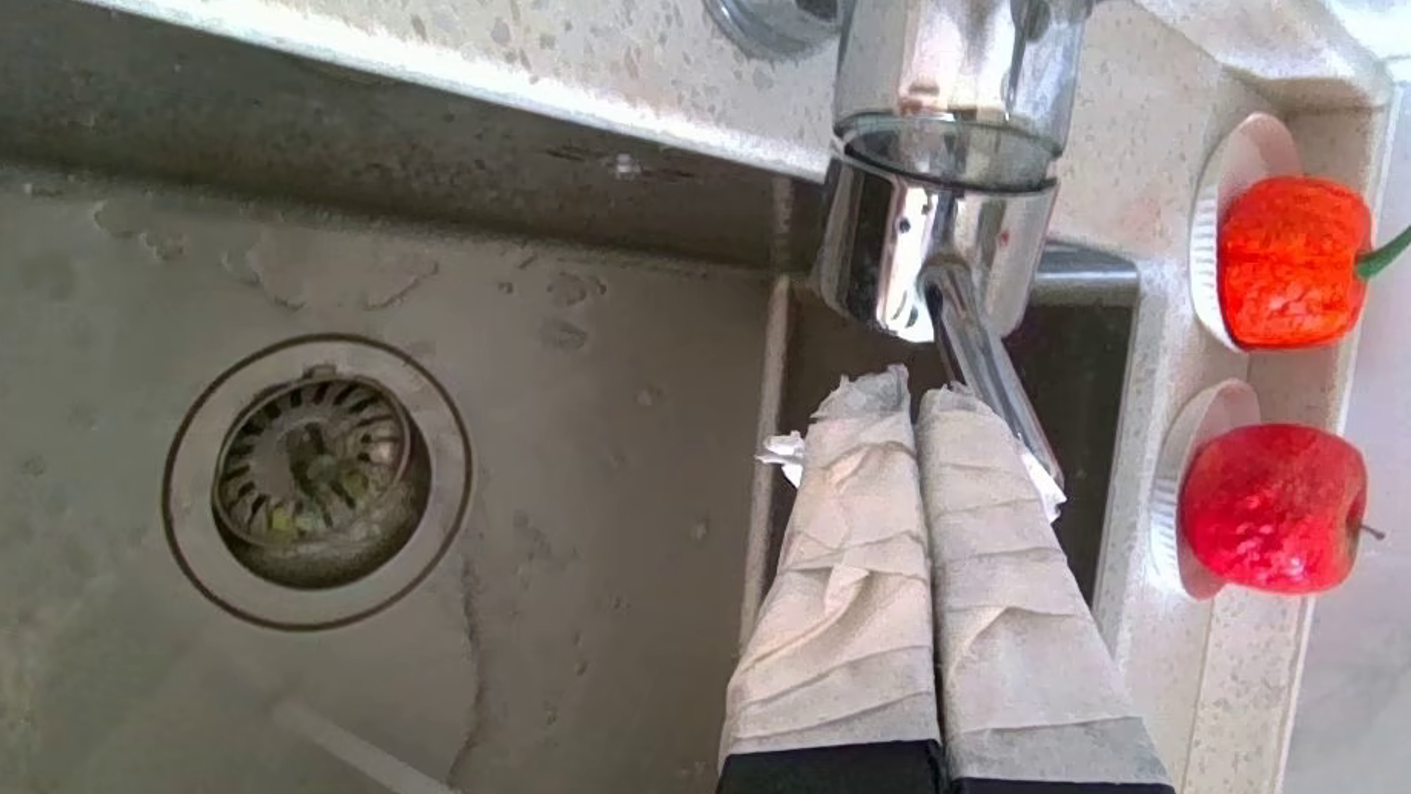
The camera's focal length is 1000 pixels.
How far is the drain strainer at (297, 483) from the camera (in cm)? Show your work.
Actual size ~ 10.9 cm
Endpoints: (166, 483), (469, 483)
Size in the image = 469 - 166 = 303 px
Distance = focal length * actual size / size in the image = 1000 * 10.9 / 303 = 36.0 cm
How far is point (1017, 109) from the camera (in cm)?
17.9
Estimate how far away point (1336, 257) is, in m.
0.427
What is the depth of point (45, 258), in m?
0.299
